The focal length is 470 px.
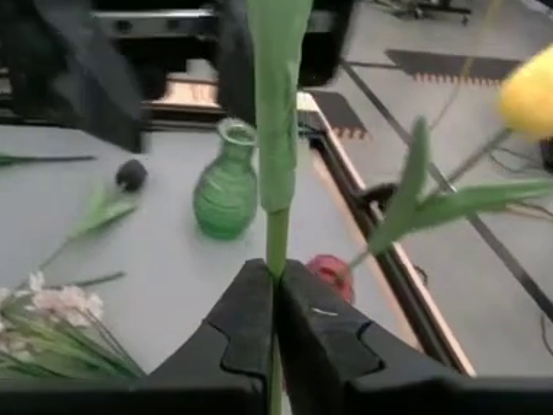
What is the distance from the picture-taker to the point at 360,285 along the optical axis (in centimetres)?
54.9

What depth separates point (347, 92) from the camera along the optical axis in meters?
3.150

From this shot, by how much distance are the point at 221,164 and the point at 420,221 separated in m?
0.256

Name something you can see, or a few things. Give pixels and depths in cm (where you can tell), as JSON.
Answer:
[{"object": "broad leaf", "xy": [276, 26]}, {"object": "green vase", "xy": [230, 177], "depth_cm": 50.1}]

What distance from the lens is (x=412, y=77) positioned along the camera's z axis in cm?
360.0

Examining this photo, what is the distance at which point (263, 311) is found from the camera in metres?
0.078

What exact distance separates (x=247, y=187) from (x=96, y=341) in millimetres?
217

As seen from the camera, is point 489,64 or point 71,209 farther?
point 489,64

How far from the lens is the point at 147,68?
0.192 m

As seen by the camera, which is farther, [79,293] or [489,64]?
[489,64]

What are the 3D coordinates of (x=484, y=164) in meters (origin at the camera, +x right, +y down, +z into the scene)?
(1.168, -0.245, 2.794)

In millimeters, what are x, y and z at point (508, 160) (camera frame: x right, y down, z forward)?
(1350, -278, 2897)

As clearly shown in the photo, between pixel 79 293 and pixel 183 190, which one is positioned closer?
pixel 79 293

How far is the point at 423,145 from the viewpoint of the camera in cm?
27.5

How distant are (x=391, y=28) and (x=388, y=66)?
3.203 feet

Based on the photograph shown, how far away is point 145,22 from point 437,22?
527.8cm

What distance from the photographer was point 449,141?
9.571 feet

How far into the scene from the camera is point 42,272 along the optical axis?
0.448 metres
